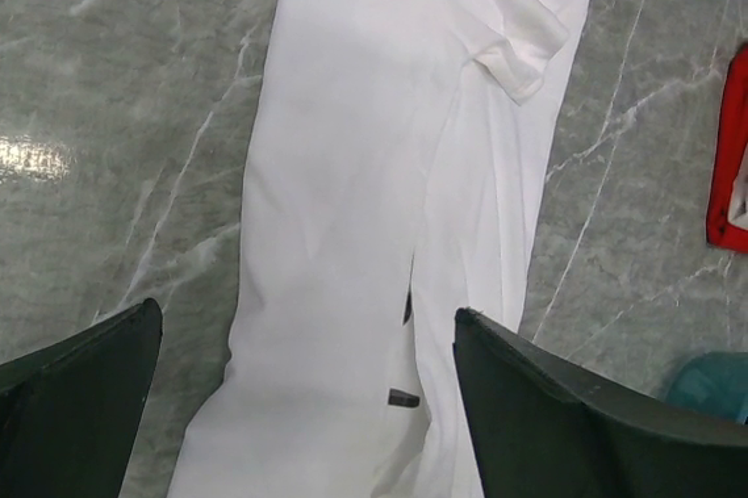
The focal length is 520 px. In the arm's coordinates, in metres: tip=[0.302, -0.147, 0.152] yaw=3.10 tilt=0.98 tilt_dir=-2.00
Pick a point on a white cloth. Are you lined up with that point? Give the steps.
White cloth: at (416, 82)
Spot straight below the gripper: (187, 287)
Gap right in the image ≈ 0.140 m
Gap up in the image ≈ 0.128 m
Image right, in the arm's axes = (cos(yaw), sin(yaw)) = (cos(3.10), sin(3.10)) = (-0.999, 0.042)
Image up, in the arm's axes = (-sin(yaw), cos(yaw)) = (-0.042, -0.999)
Move = gap right × image right + gap up × image up = 0.140 × (-0.999, 0.042) + 0.128 × (-0.042, -0.999) = (-0.145, -0.122) m
New position = tip + move = (0.302, -0.147) + (-0.145, -0.122) = (0.157, -0.269) m
Distance to move = √((-0.145)² + (-0.122)²) = 0.189 m
Lined up (within 0.02 m)? 0.189 ≥ 0.02, so no
